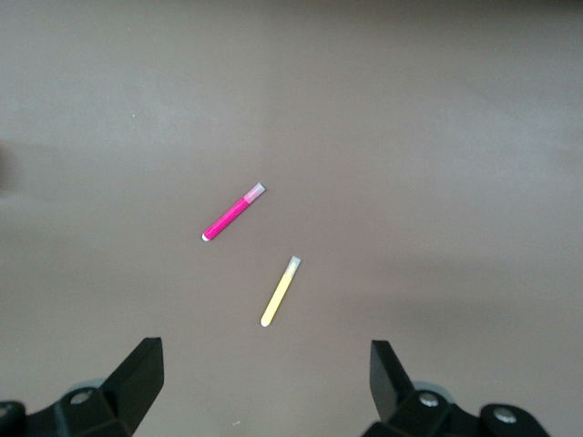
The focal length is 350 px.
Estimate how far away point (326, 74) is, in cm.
56.2
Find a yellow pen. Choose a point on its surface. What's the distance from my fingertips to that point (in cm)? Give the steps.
Where the fingertips would meet: at (270, 348), depth ≈ 16.4 cm
Yellow pen: at (288, 275), depth ≈ 60.3 cm
Forward = object depth - fingertip depth = 60.3 - 16.4 = 43.9 cm
Right of the fingertips ≈ 0.1 cm
Down from the fingertips ≈ 3.5 cm
Total distance = sqrt(forward^2 + right^2 + down^2) = sqrt(43.9^2 + 0.1^2 + 3.5^2) = 44.0 cm
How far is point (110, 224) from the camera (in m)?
0.598
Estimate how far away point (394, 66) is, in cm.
55.9
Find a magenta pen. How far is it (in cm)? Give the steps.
Position in the image: (246, 200)
Opposite edges: (203, 239), (262, 185)
Size in pixels = sqrt((262 - 203)^2 + (239 - 185)^2) = 80 px
True size ≈ 13.4 cm
Depth = focal length * true size / size in pixels = 350 * 13.4 / 80 = 58.6 cm
